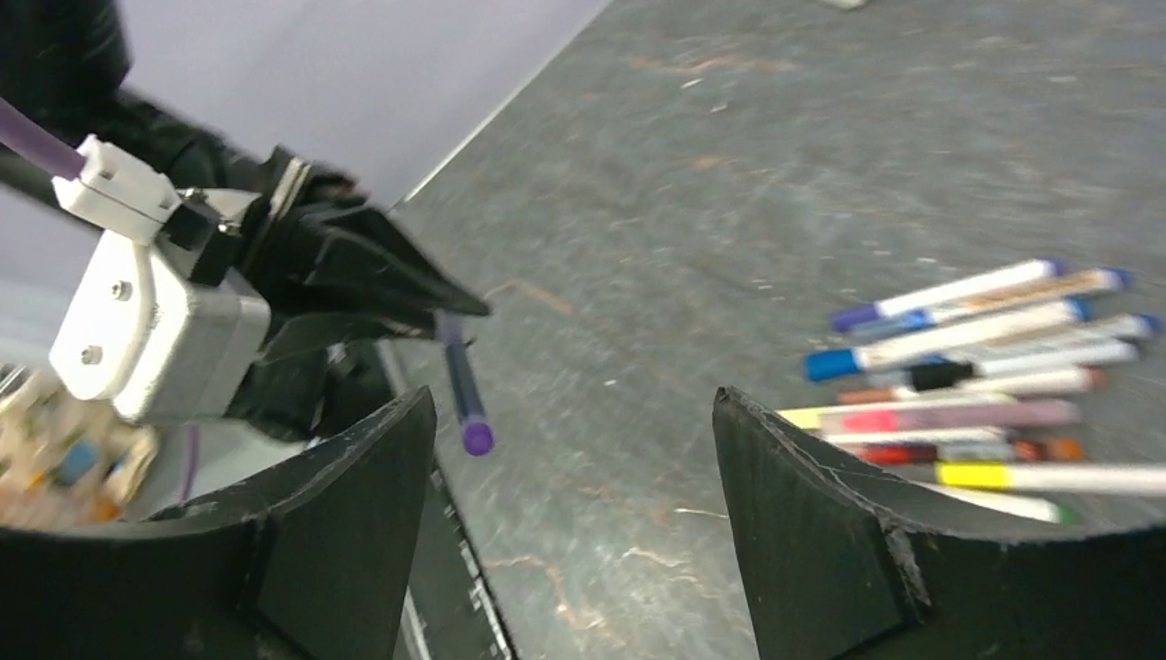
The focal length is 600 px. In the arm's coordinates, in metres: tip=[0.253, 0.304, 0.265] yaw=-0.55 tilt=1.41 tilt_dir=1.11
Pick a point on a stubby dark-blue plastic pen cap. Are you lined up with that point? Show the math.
Stubby dark-blue plastic pen cap: at (832, 363)
Where the gripper would land if lowered vertically: (785, 544)
Error right in the picture ~ 0.047 m
Error up in the picture ~ 0.099 m
Picture right, in the arm's axes = (cos(yaw), sin(yaw)) = (cos(-0.55), sin(-0.55)) = (0.853, -0.523)
Picture up, in the arm's axes = (-sin(yaw), cos(yaw)) = (0.523, 0.853)
Move = error right * picture right + error up * picture up = 0.047 * (0.853, -0.523) + 0.099 * (0.523, 0.853) = (0.092, 0.060) m
New position = tip + move = (0.253, 0.304) + (0.092, 0.060) = (0.345, 0.364) m
Length of the move = sqrt(0.092**2 + 0.060**2) = 0.110 m
Lined up (within 0.02 m)? 0.110 >= 0.02, so no
